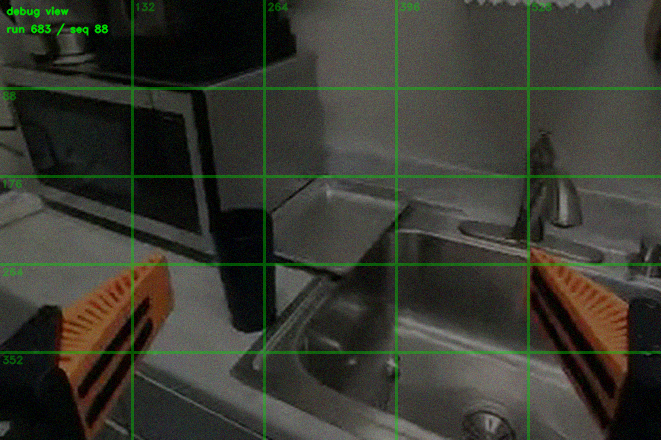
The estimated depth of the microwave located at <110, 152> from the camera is 75 cm.
